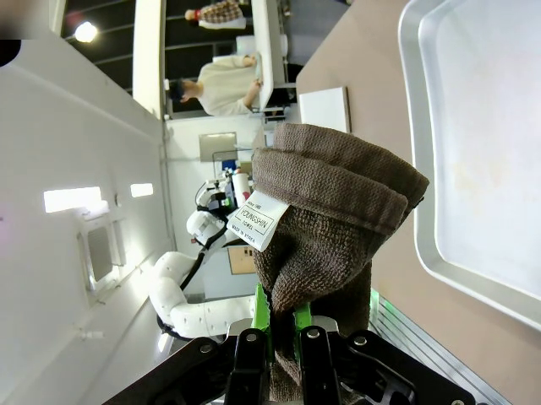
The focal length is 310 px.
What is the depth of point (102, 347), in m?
2.45
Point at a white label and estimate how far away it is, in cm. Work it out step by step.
Position in the image: (258, 221)
Opposite edges: (243, 240), (267, 195)
Apparent size = sqrt((267 - 243)^2 + (240 - 195)^2) = 51 px
Physical size: about 2.1 cm
Distance from the camera = focal length * physical size / apparent size = 310 * 2.1 / 51 = 12.8 cm
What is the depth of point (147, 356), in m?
3.49
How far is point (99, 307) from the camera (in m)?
2.60
